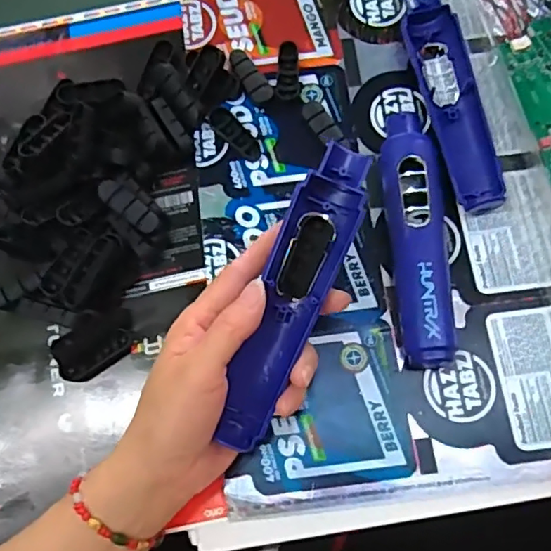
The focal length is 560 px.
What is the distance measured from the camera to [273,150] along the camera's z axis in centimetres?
40.3

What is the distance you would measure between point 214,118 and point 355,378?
205 mm

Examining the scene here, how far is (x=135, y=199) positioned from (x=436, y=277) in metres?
0.200

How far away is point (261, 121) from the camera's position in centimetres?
40.8

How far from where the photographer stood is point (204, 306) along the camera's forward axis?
313mm

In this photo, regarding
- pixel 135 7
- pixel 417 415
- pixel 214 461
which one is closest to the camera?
pixel 214 461

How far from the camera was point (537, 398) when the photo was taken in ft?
1.139

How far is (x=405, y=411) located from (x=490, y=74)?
24.5 cm

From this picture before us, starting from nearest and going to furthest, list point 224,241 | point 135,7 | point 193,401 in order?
point 193,401 < point 224,241 < point 135,7

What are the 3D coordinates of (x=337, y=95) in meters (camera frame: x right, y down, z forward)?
(0.046, -0.133, 0.411)

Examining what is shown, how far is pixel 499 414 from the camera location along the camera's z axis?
13.64 inches

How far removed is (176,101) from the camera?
394 millimetres

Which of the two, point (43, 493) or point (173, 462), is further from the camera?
point (43, 493)

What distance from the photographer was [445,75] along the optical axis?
41.0 cm

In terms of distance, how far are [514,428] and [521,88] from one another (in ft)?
0.768

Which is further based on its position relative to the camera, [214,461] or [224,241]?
[224,241]

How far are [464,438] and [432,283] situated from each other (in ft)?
0.311

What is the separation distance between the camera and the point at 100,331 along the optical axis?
366 millimetres

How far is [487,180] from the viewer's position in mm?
379

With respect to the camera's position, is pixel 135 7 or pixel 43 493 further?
pixel 135 7

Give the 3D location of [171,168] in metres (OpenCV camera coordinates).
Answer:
(-0.075, -0.077, 0.403)

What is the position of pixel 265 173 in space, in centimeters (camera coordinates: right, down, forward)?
(-0.7, -7.3, 39.9)

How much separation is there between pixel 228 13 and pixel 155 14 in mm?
57
